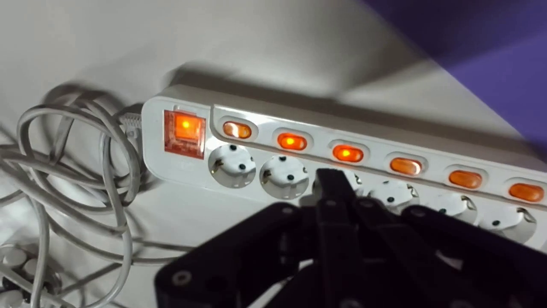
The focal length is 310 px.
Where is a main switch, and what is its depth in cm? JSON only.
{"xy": [187, 130], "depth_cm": 23.8}
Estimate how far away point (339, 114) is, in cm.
25.6
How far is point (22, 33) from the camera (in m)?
0.27
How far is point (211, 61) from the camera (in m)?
0.25
